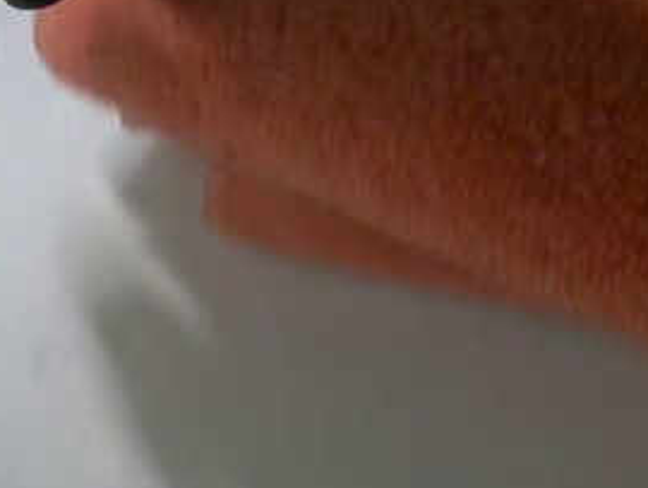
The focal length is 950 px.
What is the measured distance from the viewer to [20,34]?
37.4 cm

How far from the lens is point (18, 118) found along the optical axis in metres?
0.31

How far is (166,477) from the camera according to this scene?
172 mm

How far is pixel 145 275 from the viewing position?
0.712 ft

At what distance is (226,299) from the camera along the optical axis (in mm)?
200

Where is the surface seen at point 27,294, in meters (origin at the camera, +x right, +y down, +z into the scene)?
(-0.073, 0.013, 0.232)

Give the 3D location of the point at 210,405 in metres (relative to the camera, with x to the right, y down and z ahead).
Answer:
(-0.022, 0.031, 0.181)

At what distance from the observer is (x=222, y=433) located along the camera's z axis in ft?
0.57

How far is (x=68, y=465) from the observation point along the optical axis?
0.18 metres

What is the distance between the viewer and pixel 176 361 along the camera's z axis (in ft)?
0.63

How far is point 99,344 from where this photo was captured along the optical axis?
205 millimetres
